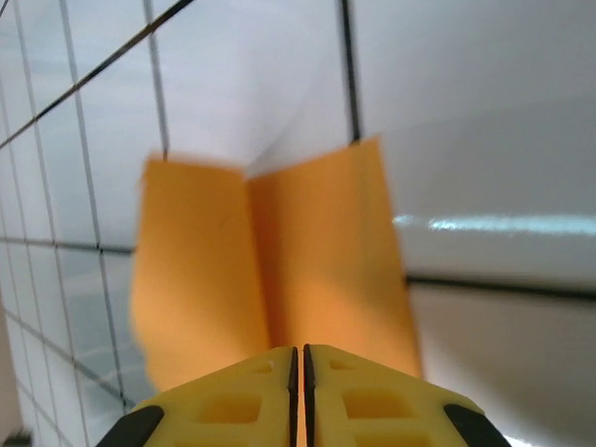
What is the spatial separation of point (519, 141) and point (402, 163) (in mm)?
26

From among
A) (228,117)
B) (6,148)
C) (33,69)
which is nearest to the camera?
(228,117)

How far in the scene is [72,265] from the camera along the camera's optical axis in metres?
0.287

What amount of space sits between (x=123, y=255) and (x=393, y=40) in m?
0.186

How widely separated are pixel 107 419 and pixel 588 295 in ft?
1.028

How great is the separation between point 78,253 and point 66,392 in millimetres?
167

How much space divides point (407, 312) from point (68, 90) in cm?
25.0

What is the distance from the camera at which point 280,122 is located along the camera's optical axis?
4.76 inches

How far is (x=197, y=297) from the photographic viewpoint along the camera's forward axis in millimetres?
113

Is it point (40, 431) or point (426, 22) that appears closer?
point (426, 22)

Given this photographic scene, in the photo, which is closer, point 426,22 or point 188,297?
point 426,22

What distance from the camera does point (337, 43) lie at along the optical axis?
103 mm

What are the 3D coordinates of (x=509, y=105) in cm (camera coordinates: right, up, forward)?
(4.2, 2.3, 7.7)

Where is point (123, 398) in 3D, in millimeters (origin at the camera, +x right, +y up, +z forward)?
(-115, -115, 253)

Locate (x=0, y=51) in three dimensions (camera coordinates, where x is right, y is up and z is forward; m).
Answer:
(-0.269, 0.155, 0.345)

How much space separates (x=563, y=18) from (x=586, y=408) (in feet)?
0.241

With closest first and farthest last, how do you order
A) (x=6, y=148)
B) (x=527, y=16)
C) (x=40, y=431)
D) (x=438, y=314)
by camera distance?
(x=527, y=16) → (x=438, y=314) → (x=6, y=148) → (x=40, y=431)

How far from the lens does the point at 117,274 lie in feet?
0.752

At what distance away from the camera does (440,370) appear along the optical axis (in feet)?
0.314

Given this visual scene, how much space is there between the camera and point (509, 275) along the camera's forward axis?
0.082 meters

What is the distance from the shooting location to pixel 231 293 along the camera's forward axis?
117 mm

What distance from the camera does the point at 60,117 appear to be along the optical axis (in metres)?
0.261

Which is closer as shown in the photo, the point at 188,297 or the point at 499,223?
the point at 499,223
